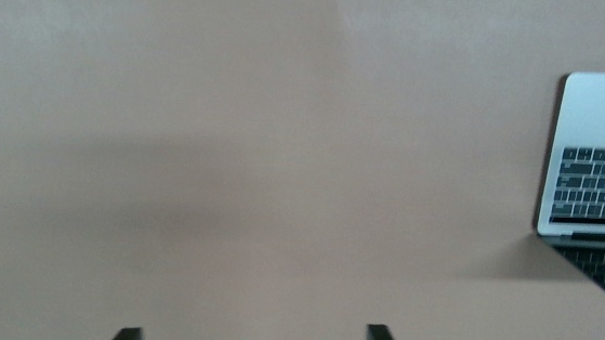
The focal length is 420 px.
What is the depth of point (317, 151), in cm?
54.7
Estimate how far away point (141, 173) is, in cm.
56.5
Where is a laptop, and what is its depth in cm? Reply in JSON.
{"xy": [580, 217], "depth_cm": 54.9}
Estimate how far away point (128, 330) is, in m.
0.15
